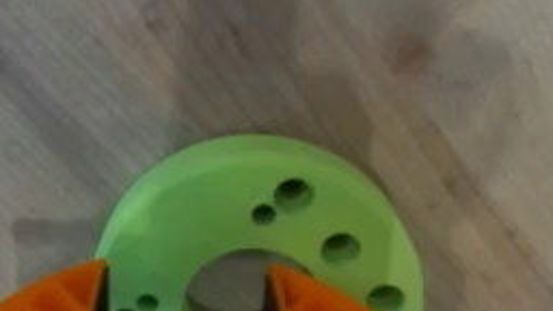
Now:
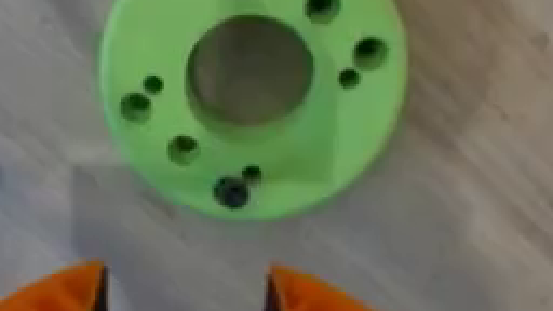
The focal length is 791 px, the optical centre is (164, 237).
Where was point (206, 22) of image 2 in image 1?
[211, 247]
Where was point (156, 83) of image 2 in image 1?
[151, 301]
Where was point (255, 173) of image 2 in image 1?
out of view
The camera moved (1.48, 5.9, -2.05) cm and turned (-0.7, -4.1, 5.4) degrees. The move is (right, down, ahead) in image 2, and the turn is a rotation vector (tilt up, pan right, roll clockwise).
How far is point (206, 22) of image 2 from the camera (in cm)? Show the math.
Match in image 1: (211, 247)
Lens distortion: small
With the camera's turn undone = (211, 247) rotated by (0.7, 4.1, -5.4) degrees = (268, 230)
Disparity in y = 230 - 22 = 208 px
Pixels from centre = 230 - 237 = -7 px
Depth = (focal length · move down - pixels from centre · move ahead) / disparity = (791 · 5.9 - (-7) · (-2.05)) / 208 = (4666.9 - 14.35) / 208 = 4652.55 / 208 = 22.4 cm
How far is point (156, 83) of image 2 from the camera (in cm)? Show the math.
Match in image 1: (151, 301)
Lens distortion: small
With the camera's turn undone = (151, 301) rotated by (0.7, 4.1, -5.4) degrees = (213, 290)
Disparity in y = 290 - 83 = 207 px
Pixels from centre = 290 - 237 = 53 px
Depth = (focal length · move down - pixels from centre · move ahead) / disparity = (791 · 5.9 - 53 · (-2.05)) / 207 = (4666.9 - (-108.65)) / 207 = 4775.55 / 207 = 23.1 cm
